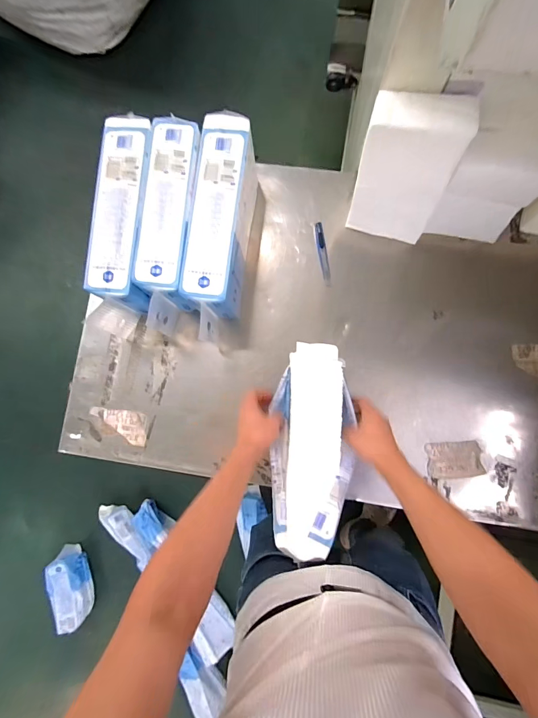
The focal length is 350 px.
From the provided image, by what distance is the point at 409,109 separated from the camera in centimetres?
53.3

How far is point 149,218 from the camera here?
0.63 m

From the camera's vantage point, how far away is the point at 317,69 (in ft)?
4.71

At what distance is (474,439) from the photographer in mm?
712

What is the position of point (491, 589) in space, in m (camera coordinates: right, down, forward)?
(0.222, 0.230, 0.347)

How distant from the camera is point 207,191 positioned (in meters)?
0.63

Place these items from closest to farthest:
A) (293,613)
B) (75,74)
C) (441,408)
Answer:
(293,613) → (441,408) → (75,74)

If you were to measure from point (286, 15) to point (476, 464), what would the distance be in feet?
5.77

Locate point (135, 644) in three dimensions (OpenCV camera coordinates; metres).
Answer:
(-0.112, 0.239, 0.290)

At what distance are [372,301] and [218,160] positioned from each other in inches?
16.46

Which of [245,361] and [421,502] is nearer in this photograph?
[421,502]

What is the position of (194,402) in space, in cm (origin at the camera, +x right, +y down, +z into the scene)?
(-16.2, 9.4, 75.1)

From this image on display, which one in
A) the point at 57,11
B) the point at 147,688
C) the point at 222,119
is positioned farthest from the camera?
the point at 57,11

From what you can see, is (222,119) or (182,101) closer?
(222,119)

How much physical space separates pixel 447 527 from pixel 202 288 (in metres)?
0.51

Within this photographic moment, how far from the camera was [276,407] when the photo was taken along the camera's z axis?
0.66 m

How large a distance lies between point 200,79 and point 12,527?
88.61 inches

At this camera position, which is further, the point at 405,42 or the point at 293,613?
the point at 405,42

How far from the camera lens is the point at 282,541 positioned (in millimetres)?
552

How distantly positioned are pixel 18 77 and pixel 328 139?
4.527ft

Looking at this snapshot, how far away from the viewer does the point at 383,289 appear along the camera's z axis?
2.505 ft

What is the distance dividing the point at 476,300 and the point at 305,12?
139.8cm

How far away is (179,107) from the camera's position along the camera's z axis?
5.601 feet
